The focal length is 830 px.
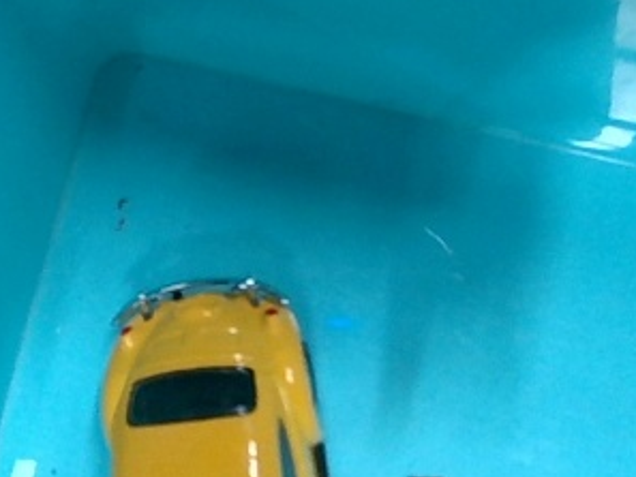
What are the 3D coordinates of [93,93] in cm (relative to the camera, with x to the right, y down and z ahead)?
(-5.7, -3.7, 20.3)

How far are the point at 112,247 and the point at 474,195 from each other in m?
0.088

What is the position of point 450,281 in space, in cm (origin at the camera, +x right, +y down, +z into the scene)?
(3.0, 1.0, 19.6)

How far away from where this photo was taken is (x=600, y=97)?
161mm

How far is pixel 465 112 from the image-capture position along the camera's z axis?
0.189 metres

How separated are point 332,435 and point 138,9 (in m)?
0.107

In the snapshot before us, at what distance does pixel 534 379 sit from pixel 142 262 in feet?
0.315

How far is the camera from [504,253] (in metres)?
0.196

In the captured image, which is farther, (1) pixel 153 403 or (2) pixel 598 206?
(2) pixel 598 206

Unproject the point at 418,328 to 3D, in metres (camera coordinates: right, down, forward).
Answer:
(0.023, 0.021, 0.197)

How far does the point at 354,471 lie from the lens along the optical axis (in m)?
0.197

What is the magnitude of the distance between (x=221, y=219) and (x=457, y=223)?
0.056 m

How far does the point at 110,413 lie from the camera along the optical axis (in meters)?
0.178

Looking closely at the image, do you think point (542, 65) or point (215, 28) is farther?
point (215, 28)

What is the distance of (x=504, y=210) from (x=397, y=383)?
0.155 feet

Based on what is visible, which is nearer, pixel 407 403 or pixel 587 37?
pixel 587 37

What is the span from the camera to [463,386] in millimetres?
195

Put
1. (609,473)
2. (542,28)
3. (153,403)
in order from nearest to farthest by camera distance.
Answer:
(542,28)
(153,403)
(609,473)

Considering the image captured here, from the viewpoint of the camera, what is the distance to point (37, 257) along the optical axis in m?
0.199

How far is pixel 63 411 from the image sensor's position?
0.661ft

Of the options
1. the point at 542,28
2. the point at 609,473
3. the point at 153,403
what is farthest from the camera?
the point at 609,473

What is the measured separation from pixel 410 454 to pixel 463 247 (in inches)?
1.95

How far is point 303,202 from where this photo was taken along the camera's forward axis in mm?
200
